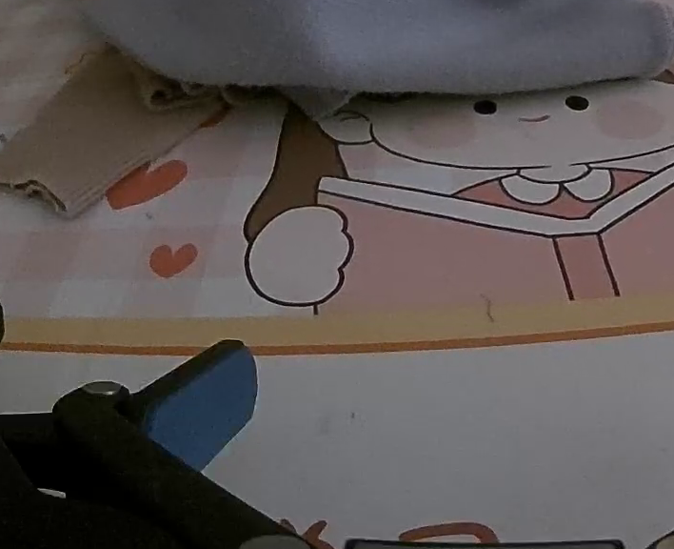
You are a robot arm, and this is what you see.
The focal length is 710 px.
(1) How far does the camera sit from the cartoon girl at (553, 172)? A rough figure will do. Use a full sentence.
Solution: Relative to the camera, the cartoon girl at (553, 172) sits at a depth of 237 millimetres.
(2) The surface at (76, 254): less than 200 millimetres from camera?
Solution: No.
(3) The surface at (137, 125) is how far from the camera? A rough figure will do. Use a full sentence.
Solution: The camera is separated from the surface at (137, 125) by 285 millimetres.
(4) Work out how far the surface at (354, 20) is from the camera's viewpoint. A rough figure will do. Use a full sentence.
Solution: The distance from the camera to the surface at (354, 20) is 244 millimetres.
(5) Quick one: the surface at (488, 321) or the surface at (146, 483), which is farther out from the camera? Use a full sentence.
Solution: For the surface at (146, 483) versus the surface at (488, 321), the deeper object is the surface at (488, 321).
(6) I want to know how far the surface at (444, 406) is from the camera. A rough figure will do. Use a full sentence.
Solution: In this image, the depth of the surface at (444, 406) is roughly 177 millimetres.
